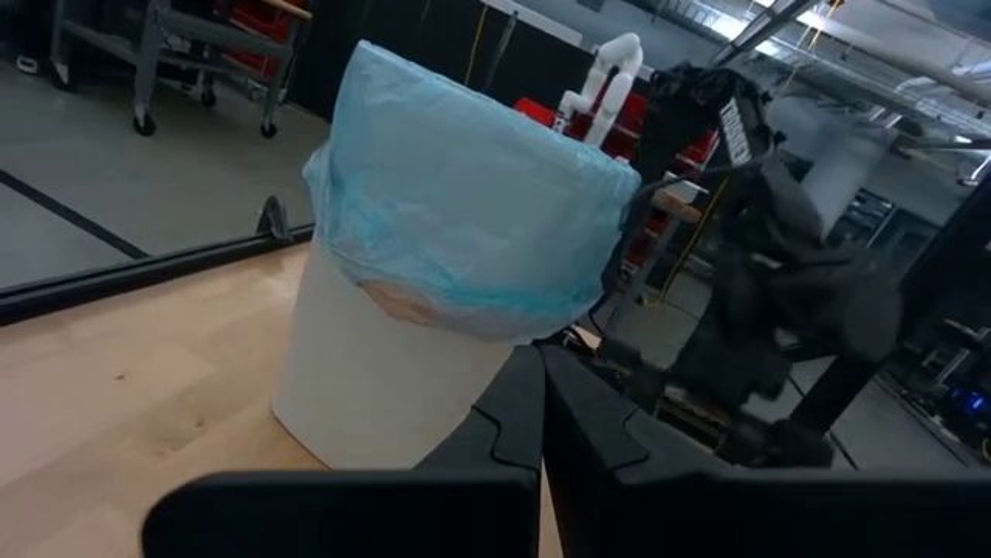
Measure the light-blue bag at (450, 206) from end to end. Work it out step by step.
Physical size: about 18.8 cm
Endpoints: (322, 146), (600, 276)
Size in pixels = sqrt((600 - 322)^2 + (276 - 146)^2) = 307 px
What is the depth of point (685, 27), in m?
4.51
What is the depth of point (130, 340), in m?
0.41
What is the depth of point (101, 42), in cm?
295.6
